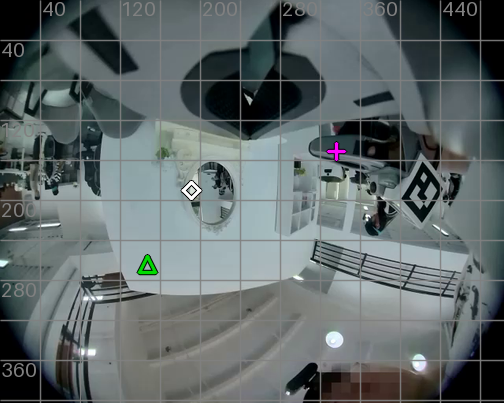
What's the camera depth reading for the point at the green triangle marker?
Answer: 66.8 cm
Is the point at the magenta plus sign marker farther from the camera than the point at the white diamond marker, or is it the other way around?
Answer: the point at the white diamond marker
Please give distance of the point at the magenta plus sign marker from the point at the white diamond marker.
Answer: 92.0 cm
